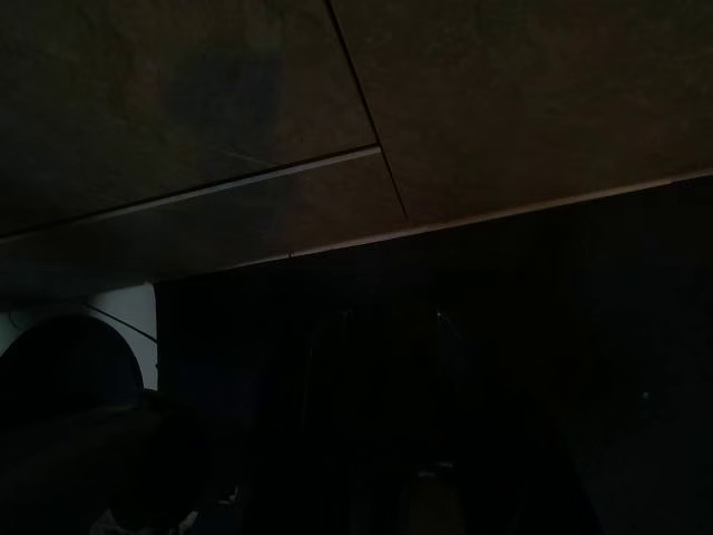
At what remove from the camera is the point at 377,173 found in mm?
407

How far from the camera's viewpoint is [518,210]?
0.582 m

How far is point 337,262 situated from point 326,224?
9.3 centimetres

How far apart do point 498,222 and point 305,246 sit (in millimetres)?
255

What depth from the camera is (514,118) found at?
0.349 metres

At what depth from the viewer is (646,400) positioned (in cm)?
51.6

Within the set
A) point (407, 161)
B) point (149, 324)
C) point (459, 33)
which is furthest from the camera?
point (149, 324)

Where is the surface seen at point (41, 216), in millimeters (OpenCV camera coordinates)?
(-296, -42, 414)

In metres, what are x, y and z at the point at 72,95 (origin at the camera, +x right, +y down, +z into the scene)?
(-0.172, -0.100, 0.267)

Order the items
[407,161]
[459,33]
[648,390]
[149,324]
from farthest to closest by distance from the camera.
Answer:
[149,324]
[648,390]
[407,161]
[459,33]

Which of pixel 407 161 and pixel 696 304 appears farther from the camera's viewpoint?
pixel 696 304

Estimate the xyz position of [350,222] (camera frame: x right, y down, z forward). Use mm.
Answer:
(-11, -47, 530)

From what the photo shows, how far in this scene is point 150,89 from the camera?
10.68 inches

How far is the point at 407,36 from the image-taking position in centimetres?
25.3

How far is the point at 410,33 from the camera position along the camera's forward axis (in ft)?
0.826

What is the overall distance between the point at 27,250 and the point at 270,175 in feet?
1.004

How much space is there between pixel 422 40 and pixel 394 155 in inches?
5.02

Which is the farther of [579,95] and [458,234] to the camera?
[458,234]

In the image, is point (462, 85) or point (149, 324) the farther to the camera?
point (149, 324)

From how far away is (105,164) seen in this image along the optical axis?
13.52 inches

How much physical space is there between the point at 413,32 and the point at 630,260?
0.439 meters

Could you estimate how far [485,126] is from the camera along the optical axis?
355 millimetres

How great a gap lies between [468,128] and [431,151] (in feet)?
0.125
